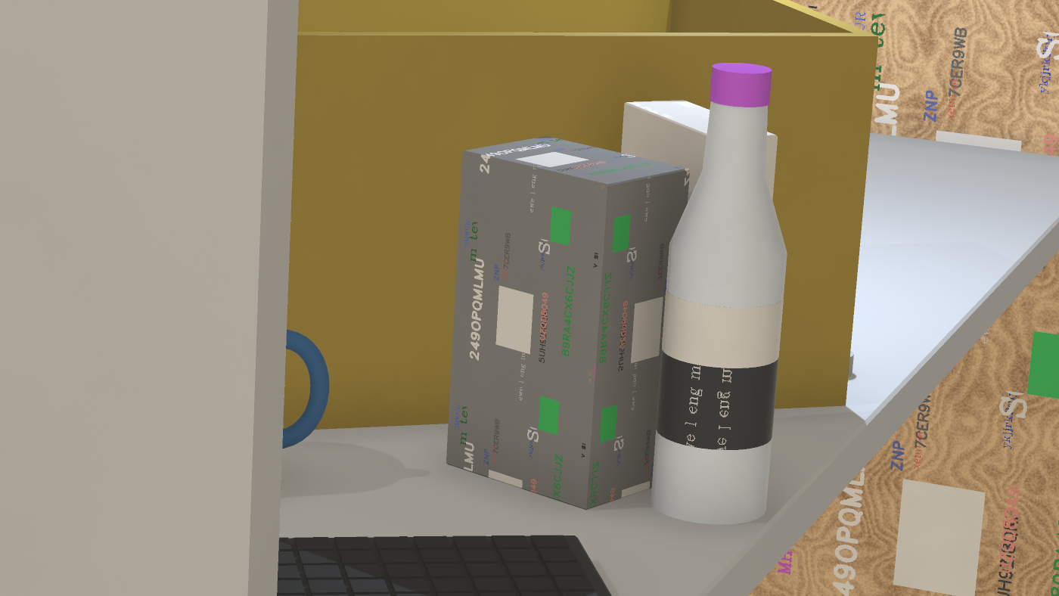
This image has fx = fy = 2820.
Judging by eye, the bottle at (722, 319) is 141 centimetres from the camera.
Judging by eye, the box at (560, 317) is 144 centimetres from the camera.
Judging by eye, the surface at (973, 467) is 252 centimetres from the camera.
Judging by eye, the surface at (394, 395) is 157 centimetres from the camera.
Judging by eye, the surface at (836, 122) is 161 centimetres from the camera.
Judging by eye, the surface at (844, 229) is 163 centimetres from the camera.
The range from the camera to the surface at (694, 160) is 147 centimetres.
